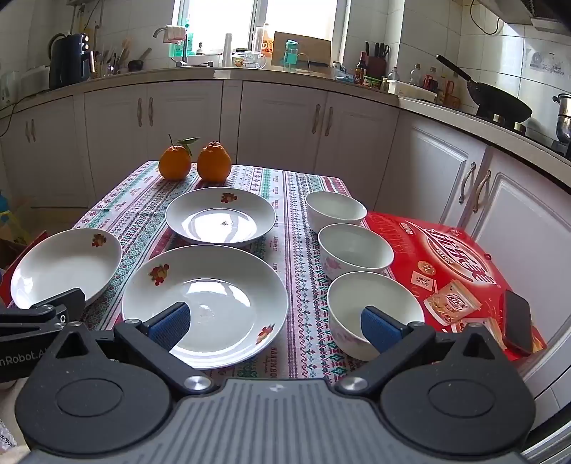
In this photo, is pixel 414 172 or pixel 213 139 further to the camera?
pixel 213 139

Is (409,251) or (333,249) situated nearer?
(333,249)

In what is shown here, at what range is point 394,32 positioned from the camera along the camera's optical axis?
1.09 metres

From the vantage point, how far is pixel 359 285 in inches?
11.84

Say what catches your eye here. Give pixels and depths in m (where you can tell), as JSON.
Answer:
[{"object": "phone", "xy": [518, 323]}, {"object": "red snack box", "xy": [453, 264], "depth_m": 0.458}]

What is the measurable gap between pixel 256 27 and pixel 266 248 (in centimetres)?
161.0

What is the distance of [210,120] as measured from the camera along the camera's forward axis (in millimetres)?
1097

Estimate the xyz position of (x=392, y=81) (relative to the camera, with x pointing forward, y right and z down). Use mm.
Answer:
(1044, 575, -810)

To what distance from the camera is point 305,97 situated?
41.63 inches

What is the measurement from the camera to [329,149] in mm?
1203

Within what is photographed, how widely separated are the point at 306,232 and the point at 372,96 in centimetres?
94.4

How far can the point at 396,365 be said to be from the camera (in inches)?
2.44

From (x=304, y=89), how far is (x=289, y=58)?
0.33 metres

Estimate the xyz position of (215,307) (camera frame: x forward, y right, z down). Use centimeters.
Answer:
(29.5, -7.1, 7.2)

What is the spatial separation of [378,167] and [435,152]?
433 mm

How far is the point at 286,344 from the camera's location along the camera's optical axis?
271mm

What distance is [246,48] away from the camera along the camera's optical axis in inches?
52.01

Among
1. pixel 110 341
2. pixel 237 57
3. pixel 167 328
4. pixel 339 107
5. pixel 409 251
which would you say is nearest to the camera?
pixel 110 341
